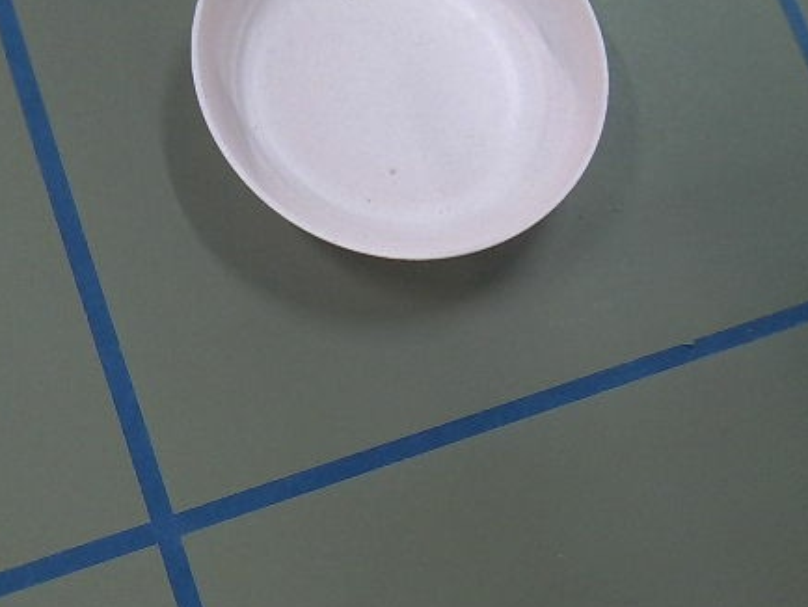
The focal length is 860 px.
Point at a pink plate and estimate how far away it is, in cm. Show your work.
Pixel: (410, 108)
Opposite edges: (203, 109), (604, 109)
Apparent size = 604 - 203 = 401 px
Physical size ≈ 19.2 cm
Distance from the camera = focal length * physical size / apparent size = 860 * 19.2 / 401 = 41.2 cm
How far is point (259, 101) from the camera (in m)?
0.419
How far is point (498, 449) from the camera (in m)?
0.413
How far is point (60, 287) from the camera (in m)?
0.396
